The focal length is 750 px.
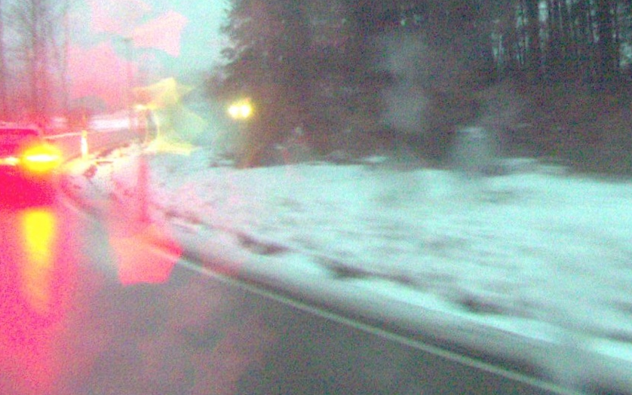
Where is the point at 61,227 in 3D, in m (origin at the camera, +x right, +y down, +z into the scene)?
(-3.59, 0.37, 11.87)

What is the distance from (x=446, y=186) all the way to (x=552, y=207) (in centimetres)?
248

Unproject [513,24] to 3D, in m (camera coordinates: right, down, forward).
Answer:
(6.61, -5.62, 24.23)

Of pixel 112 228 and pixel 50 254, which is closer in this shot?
pixel 112 228

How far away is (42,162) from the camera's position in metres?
14.2

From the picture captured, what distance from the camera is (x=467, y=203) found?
28.3ft

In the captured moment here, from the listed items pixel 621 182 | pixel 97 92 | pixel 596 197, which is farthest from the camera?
pixel 97 92

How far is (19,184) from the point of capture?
14024 mm

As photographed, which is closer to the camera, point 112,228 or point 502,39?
point 112,228

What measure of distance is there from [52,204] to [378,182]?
6371mm

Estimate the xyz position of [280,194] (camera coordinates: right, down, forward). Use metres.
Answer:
(-0.51, -0.06, 12.00)

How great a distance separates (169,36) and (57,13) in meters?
50.0

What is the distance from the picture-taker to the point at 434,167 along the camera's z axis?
38.1 ft

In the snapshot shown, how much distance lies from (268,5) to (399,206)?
76.2 feet

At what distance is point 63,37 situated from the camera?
191ft

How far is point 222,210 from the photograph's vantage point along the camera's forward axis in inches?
503

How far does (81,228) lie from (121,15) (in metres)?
3.18

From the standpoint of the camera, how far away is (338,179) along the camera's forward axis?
12.4 metres

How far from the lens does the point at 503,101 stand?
2209 centimetres

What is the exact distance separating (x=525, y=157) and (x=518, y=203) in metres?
3.29

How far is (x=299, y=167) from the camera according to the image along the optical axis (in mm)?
15525

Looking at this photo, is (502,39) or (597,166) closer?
(597,166)

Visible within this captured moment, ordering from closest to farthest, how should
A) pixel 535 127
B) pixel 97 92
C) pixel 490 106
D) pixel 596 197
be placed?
pixel 596 197 → pixel 97 92 → pixel 535 127 → pixel 490 106
